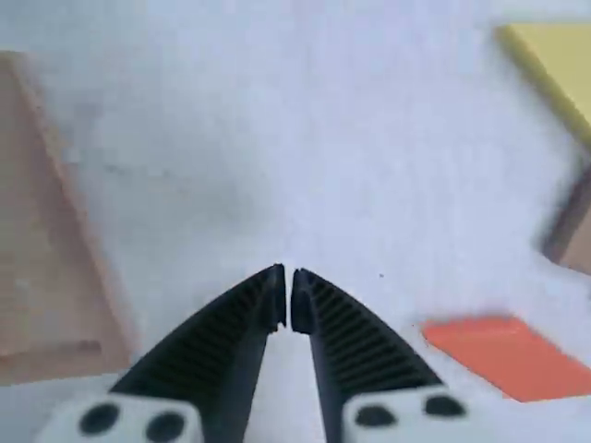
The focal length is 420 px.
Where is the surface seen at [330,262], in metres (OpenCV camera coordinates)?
(0.009, 0.015, 0.151)

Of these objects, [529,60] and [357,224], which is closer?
[529,60]

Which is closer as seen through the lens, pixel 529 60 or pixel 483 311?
pixel 529 60

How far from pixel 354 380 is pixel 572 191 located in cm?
10.4

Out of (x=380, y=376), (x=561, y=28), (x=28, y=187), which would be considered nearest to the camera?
(x=380, y=376)

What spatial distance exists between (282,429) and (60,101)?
15.1cm

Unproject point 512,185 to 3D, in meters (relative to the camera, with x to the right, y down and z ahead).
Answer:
(0.068, -0.012, 0.139)

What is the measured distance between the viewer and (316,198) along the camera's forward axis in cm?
14.4

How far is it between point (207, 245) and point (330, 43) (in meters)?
0.080

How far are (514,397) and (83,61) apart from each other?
7.67 inches

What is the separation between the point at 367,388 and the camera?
83mm

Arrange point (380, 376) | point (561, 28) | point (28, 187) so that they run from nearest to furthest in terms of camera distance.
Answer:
1. point (380, 376)
2. point (561, 28)
3. point (28, 187)

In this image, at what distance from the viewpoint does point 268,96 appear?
133 millimetres

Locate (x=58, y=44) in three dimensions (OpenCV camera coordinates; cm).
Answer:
(-7.7, -5.5, 13.0)

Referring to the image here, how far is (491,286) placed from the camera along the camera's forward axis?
5.97 inches

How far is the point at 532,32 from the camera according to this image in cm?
12.1

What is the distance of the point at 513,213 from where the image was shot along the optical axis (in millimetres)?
142

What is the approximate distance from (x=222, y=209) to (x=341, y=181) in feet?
0.141

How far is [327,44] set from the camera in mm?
128

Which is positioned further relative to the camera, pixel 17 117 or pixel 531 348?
pixel 531 348

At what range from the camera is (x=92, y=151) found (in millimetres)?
141

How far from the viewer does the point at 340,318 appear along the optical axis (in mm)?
105

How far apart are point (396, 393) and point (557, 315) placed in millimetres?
106
